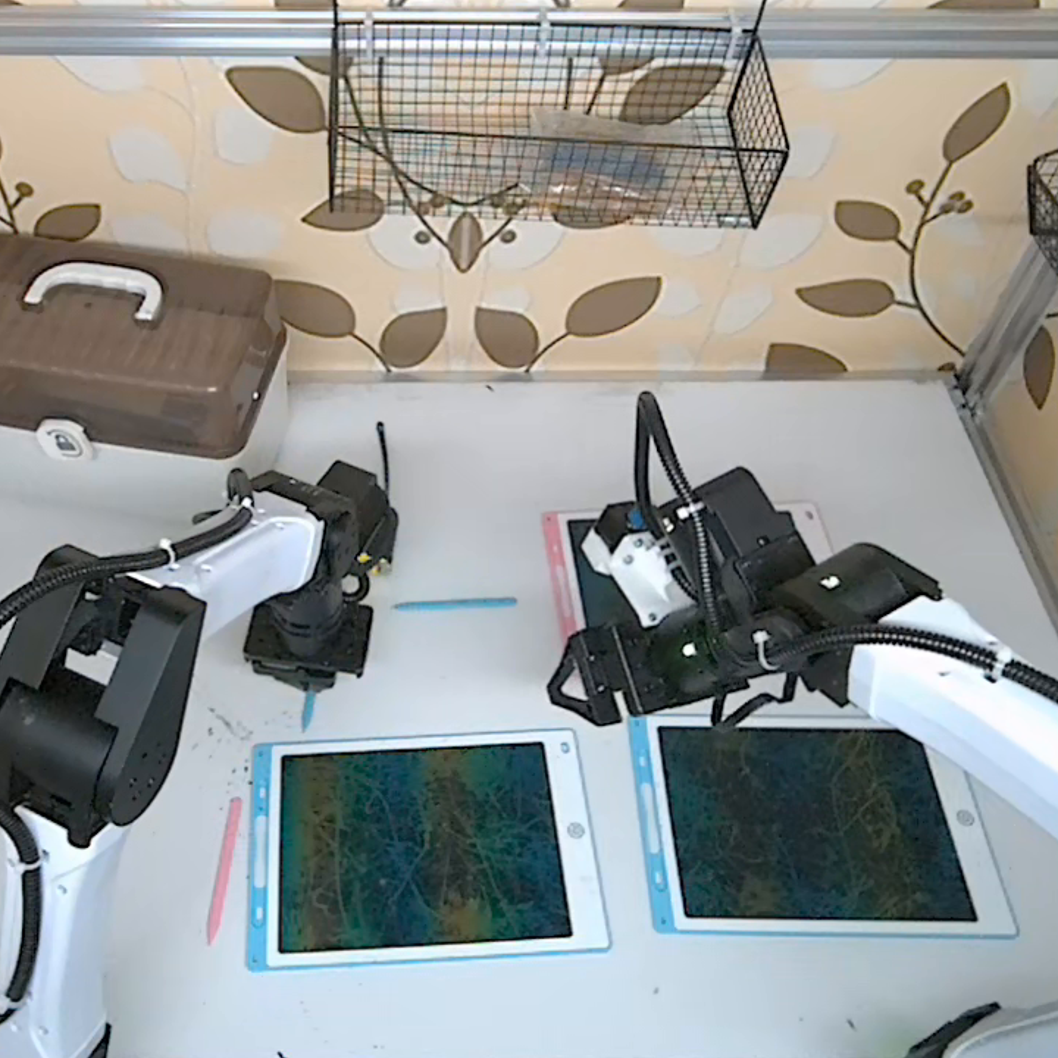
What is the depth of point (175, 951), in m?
0.873
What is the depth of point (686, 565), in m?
0.678
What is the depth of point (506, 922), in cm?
85.4
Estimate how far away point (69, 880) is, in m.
0.585
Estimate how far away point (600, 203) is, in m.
0.878
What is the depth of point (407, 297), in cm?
118.0
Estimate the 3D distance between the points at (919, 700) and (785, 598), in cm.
8.5
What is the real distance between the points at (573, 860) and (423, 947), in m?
0.142
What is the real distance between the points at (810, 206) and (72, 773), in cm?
89.5
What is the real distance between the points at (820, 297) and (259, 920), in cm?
85.7
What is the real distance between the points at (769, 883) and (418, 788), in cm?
29.4
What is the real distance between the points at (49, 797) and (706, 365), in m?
0.926
